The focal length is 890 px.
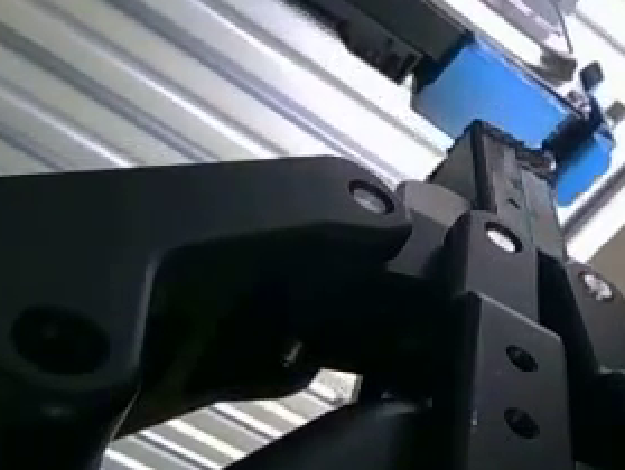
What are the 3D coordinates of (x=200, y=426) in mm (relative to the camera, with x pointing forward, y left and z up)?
(473, 56, -98)

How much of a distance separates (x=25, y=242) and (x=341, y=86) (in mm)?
276

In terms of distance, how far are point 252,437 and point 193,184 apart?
0.39 meters

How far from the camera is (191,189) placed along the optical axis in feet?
0.33

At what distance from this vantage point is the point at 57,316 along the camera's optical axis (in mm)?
79

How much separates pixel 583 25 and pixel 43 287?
28.4 centimetres

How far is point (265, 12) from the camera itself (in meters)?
0.34

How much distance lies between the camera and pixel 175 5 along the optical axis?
34.1 cm

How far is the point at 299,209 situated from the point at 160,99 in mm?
272

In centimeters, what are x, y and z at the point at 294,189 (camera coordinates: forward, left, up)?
(10.8, 0.2, 0.6)

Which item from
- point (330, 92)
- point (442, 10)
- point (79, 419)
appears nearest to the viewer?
point (79, 419)

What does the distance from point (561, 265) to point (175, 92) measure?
0.861 feet

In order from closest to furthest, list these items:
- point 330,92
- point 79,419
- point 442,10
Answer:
1. point 79,419
2. point 442,10
3. point 330,92

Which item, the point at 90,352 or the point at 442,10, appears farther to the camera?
the point at 442,10

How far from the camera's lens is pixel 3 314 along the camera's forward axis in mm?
76

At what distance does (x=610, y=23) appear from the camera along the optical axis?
0.32m

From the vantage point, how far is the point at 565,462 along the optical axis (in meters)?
0.08

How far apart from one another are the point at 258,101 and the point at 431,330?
0.864 ft

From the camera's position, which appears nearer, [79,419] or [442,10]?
[79,419]

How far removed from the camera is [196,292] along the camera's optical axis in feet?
0.32

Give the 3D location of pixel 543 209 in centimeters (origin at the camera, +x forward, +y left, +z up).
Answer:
(13.9, -3.7, 0.4)

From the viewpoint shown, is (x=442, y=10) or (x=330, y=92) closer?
(x=442, y=10)

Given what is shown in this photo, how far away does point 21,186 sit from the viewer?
0.297ft
